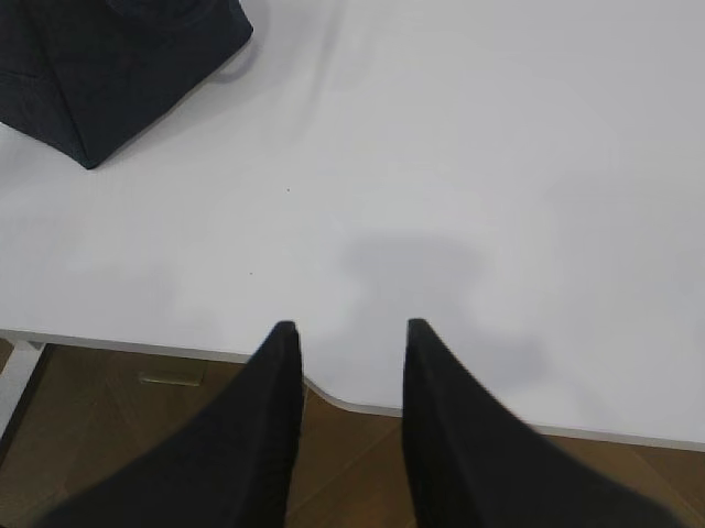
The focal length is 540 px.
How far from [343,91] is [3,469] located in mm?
1062

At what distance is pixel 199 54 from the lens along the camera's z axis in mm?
500

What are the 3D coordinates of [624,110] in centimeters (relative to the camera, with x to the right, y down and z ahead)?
(24.8, -12.3, 50.2)

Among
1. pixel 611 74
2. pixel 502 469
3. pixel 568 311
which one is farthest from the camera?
pixel 611 74

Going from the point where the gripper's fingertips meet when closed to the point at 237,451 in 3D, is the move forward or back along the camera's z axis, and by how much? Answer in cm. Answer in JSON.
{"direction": "back", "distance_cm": 5.0}

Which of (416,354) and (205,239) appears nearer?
(416,354)

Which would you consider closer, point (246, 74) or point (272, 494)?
point (272, 494)

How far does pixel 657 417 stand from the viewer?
341mm

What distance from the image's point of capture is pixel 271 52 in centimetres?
55.8

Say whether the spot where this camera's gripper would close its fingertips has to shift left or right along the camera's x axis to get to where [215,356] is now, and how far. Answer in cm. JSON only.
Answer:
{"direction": "left", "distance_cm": 9.6}

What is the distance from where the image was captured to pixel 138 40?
1.410ft

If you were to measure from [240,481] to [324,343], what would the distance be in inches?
12.25

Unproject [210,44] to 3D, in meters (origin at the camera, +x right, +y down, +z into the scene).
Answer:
(-0.134, -0.186, 0.507)

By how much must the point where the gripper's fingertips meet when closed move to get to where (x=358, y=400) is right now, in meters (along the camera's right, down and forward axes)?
(0.004, 0.076, 0.228)

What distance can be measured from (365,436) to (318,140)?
0.819 meters

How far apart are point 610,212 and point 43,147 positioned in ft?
1.594

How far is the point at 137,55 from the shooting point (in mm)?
437

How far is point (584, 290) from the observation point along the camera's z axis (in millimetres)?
394

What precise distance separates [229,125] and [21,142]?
18.4cm

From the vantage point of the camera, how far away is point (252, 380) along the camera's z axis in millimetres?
91

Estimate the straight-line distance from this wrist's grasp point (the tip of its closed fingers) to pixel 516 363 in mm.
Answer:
270

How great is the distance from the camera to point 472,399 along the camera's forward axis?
0.085 meters

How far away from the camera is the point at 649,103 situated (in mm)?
506

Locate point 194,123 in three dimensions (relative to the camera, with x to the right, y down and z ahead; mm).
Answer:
(-147, -111, 499)

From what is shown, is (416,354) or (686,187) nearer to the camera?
(416,354)

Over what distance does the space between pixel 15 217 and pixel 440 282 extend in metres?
0.341

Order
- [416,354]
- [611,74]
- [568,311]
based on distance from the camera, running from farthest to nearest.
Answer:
[611,74], [568,311], [416,354]
